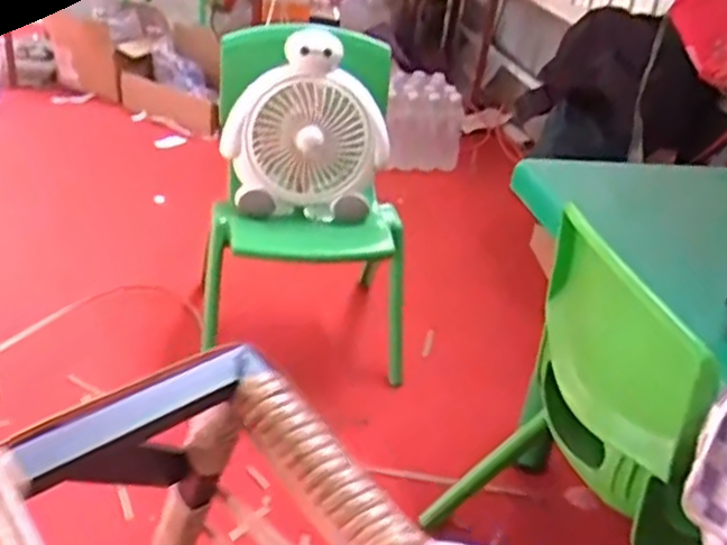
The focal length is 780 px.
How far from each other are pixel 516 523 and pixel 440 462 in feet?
0.48

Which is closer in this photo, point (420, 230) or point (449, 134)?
point (420, 230)

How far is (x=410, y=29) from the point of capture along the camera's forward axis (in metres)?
2.83

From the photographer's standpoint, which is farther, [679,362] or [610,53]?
[610,53]

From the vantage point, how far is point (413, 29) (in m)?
2.82

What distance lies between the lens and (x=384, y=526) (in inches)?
12.03

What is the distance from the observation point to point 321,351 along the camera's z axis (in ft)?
4.90

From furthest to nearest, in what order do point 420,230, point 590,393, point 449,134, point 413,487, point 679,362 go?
point 449,134 → point 420,230 → point 413,487 → point 590,393 → point 679,362

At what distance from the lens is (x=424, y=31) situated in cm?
283.6

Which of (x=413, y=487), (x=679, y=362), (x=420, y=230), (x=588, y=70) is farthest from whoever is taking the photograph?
(x=420, y=230)

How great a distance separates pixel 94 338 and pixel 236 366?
1.15 m

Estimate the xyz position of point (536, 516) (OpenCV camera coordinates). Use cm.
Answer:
(25.2, 35.5, 113.3)

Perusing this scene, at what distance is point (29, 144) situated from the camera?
2210mm

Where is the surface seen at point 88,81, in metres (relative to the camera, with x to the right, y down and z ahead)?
(-0.890, -0.618, 2.515)

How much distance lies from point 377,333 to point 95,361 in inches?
19.88

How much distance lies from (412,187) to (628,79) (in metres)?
0.70

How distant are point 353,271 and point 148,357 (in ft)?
1.48

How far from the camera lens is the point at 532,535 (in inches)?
43.96

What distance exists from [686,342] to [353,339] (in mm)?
902

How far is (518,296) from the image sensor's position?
69.11 inches

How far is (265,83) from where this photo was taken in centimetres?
123.7

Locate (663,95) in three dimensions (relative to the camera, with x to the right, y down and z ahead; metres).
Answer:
(0.548, -0.323, 1.421)

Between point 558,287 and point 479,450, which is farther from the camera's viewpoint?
point 479,450
